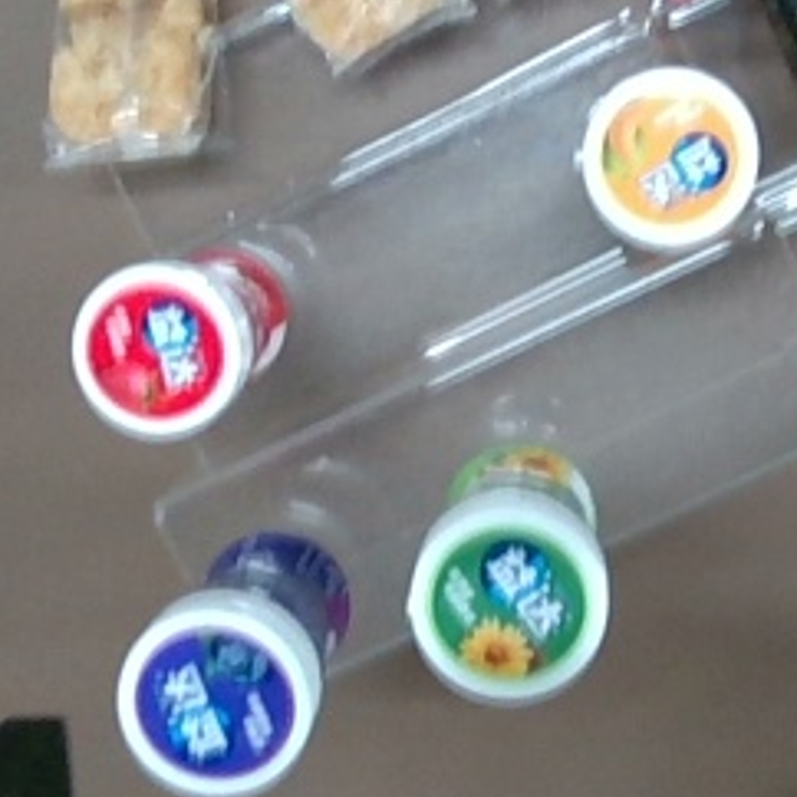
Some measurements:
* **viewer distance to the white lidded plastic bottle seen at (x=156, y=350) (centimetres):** 40.6
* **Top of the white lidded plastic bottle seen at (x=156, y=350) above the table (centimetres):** 17.1
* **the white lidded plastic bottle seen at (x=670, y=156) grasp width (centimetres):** 5.6
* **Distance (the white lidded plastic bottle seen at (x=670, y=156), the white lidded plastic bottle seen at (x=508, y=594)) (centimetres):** 14.2
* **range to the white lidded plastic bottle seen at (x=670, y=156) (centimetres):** 39.5
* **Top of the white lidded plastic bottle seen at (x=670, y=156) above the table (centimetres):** 16.9
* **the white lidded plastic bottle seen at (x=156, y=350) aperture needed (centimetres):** 5.5
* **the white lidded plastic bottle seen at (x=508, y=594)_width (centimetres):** 5.3
